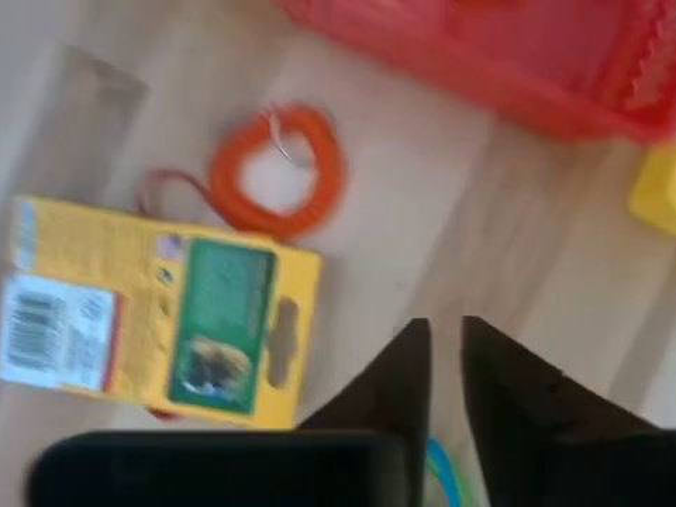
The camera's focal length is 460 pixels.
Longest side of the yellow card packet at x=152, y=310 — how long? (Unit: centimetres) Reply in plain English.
End to end, the yellow card packet at x=152, y=310 spans about 11.3 cm.
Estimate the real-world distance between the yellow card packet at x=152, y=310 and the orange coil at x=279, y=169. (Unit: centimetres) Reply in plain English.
The real-world distance between the yellow card packet at x=152, y=310 and the orange coil at x=279, y=169 is approximately 7.1 cm.
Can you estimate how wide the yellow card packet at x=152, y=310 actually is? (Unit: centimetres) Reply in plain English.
Edge to edge, the yellow card packet at x=152, y=310 spans 6.9 cm.
